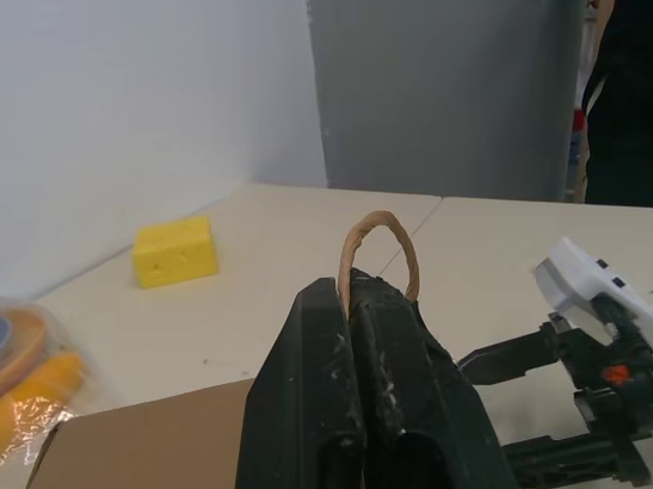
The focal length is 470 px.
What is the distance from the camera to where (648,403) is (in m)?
0.214

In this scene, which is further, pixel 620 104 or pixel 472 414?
pixel 620 104

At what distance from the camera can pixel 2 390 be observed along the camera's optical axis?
38.5 cm

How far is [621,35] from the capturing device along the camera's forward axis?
3.047 feet

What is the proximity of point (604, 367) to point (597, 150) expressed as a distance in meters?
0.874

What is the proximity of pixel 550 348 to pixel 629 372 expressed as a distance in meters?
0.045

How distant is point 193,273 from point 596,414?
50.8cm

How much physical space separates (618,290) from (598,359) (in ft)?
0.115

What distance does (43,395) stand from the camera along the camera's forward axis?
39.0cm

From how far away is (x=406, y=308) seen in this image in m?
0.075

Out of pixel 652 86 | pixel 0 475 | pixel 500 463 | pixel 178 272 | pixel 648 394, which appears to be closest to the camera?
pixel 500 463

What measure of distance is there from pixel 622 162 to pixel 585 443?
2.901 ft

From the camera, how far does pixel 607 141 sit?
0.955m

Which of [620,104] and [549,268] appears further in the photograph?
[620,104]

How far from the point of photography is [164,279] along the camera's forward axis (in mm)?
630

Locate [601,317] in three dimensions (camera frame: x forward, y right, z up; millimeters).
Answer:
(221, 124, -33)

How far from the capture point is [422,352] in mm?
66

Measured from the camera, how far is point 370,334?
6.9cm

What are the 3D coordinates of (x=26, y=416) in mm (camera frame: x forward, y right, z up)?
(369, -241, -139)

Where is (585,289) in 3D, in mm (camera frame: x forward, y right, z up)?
(223, 118, -21)

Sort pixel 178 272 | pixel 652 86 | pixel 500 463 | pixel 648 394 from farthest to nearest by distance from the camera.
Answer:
pixel 652 86
pixel 178 272
pixel 648 394
pixel 500 463

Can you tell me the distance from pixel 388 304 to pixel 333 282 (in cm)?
1.2

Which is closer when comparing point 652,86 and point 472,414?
point 472,414
